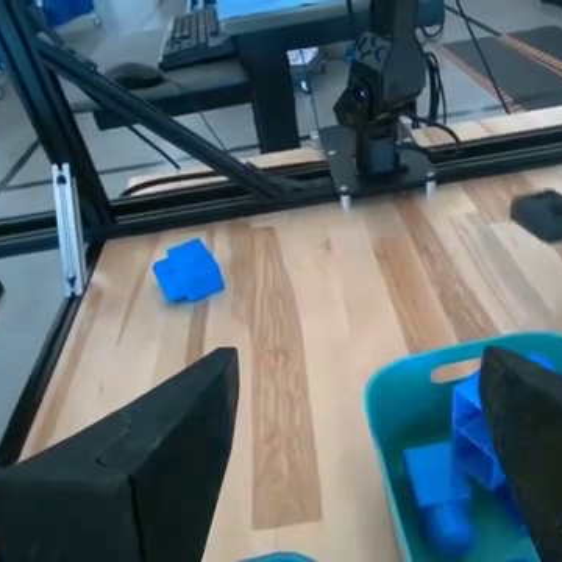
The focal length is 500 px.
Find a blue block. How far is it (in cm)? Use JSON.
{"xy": [186, 272], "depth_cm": 50.9}
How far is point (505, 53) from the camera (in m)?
3.66
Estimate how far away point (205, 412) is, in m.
0.08
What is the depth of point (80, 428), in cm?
41.0
